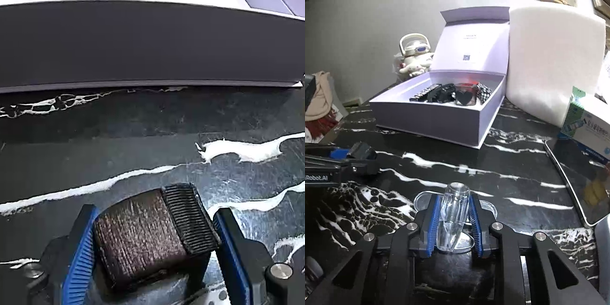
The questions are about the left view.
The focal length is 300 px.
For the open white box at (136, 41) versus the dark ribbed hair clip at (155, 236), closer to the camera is the dark ribbed hair clip.
